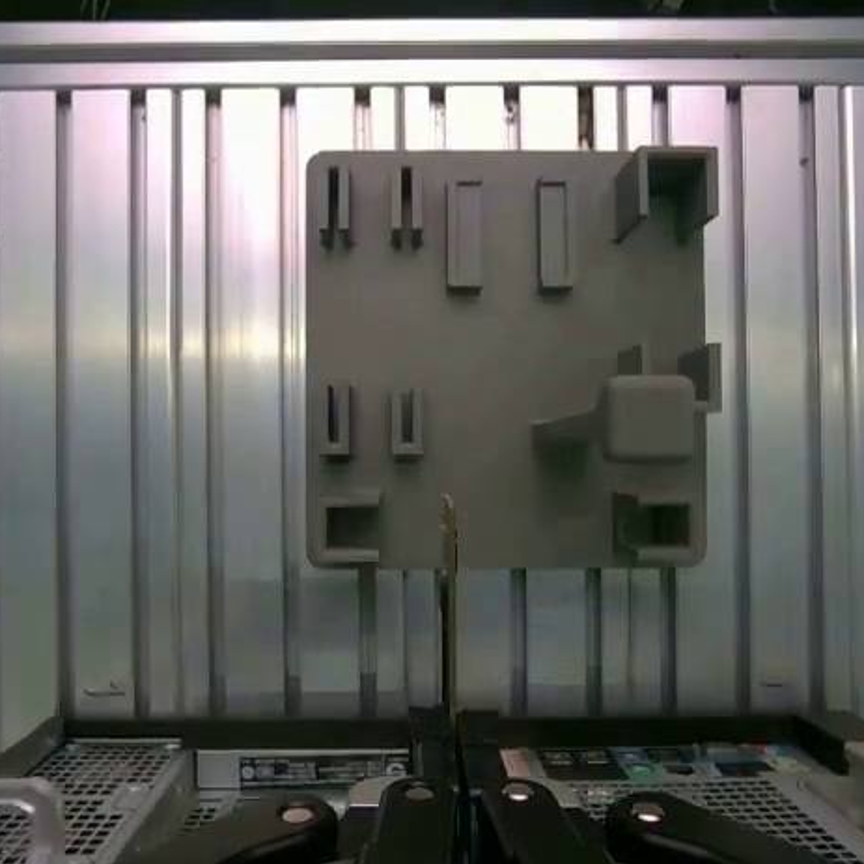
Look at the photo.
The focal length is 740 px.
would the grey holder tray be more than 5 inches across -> Yes.
